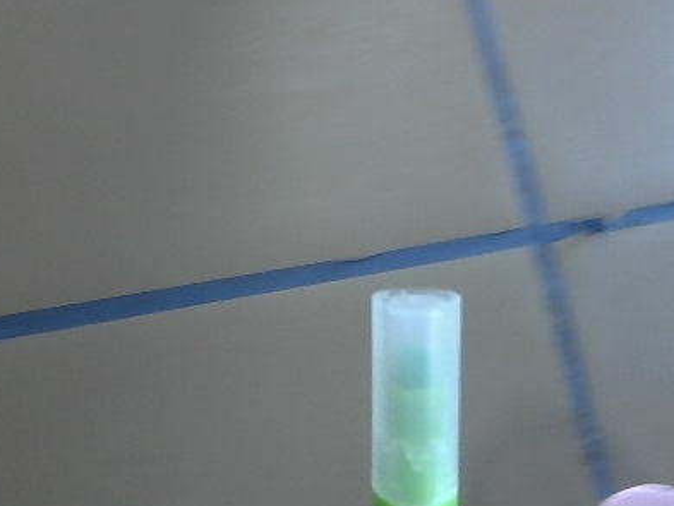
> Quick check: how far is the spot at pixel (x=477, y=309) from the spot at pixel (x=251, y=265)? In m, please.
0.112 metres
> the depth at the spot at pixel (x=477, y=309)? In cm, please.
38.7 centimetres
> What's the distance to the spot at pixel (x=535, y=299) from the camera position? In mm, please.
396 millimetres
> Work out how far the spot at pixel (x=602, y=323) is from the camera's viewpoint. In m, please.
0.403 metres
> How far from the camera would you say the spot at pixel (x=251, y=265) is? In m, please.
0.363 metres
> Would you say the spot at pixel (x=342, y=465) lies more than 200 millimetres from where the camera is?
yes
